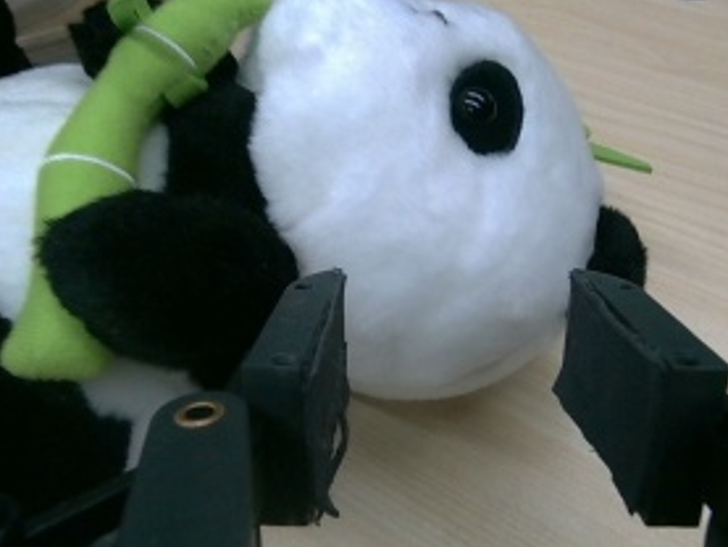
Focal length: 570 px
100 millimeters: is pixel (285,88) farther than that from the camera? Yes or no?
Yes.
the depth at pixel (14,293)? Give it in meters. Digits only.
0.127
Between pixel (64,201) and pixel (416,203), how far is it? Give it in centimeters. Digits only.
7.6
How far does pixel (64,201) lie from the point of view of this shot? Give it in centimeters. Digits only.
12.5
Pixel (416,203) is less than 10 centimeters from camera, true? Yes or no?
No.
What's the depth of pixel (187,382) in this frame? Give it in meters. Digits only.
0.127
